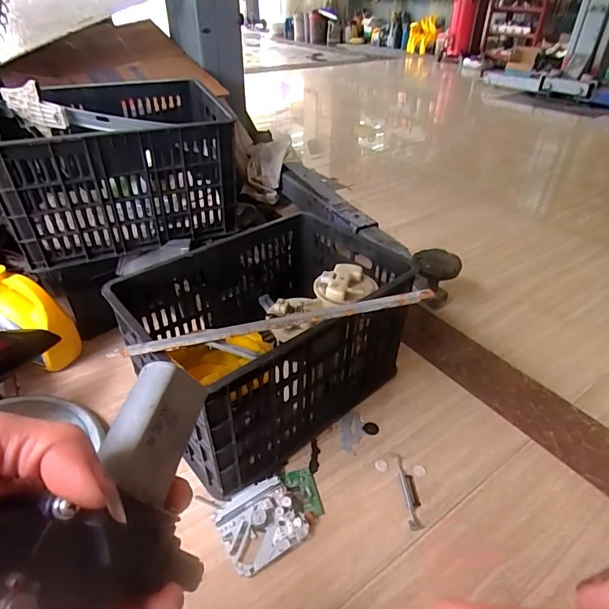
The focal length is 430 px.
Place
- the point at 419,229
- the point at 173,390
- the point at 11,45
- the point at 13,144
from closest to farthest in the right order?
the point at 173,390
the point at 13,144
the point at 11,45
the point at 419,229

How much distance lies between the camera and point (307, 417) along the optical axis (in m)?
0.826

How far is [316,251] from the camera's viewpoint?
1039 millimetres

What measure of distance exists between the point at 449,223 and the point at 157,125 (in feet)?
3.714

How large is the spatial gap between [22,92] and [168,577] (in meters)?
0.970

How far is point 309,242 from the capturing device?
103.1cm

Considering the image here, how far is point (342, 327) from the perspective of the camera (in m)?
0.709

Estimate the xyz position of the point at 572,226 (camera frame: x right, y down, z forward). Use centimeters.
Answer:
(97.6, -28.7, 155.7)

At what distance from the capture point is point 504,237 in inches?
58.17

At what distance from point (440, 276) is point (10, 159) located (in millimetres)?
931

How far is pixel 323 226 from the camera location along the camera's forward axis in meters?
0.971

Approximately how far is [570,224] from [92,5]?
172.1 centimetres

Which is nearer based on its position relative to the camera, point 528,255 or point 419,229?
point 528,255

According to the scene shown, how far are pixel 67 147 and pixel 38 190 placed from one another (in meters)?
0.103

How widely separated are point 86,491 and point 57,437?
23 mm

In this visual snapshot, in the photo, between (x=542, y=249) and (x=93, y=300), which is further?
(x=542, y=249)

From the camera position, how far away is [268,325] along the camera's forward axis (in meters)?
0.599

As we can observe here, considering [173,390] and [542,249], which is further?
[542,249]

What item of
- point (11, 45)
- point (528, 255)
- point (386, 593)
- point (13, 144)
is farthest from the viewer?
point (528, 255)

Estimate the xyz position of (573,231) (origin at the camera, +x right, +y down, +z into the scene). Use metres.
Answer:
(0.959, -0.263, 1.523)

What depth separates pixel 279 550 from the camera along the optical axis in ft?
2.149

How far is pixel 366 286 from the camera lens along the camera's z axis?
2.625ft

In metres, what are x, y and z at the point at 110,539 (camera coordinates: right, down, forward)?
(-0.080, 0.096, 0.176)
